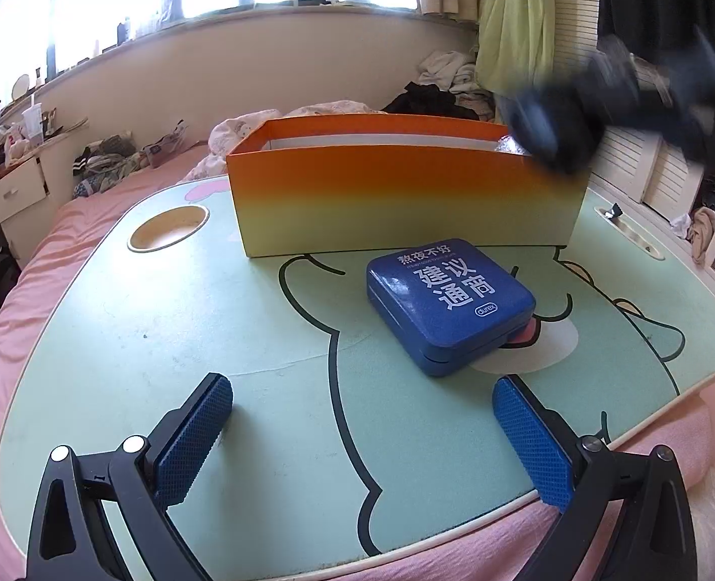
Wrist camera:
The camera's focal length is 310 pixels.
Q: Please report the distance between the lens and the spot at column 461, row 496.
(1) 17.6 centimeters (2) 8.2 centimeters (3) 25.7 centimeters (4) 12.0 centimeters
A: (2) 8.2 centimeters
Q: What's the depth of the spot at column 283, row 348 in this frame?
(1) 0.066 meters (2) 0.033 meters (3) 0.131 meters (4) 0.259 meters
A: (3) 0.131 meters
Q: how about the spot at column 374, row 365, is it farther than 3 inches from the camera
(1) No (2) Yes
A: (2) Yes
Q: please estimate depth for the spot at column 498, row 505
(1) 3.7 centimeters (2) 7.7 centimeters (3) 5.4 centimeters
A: (2) 7.7 centimeters
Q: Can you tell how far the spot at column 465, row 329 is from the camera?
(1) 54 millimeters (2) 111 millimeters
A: (2) 111 millimeters
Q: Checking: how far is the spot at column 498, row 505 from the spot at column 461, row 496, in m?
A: 0.014 meters
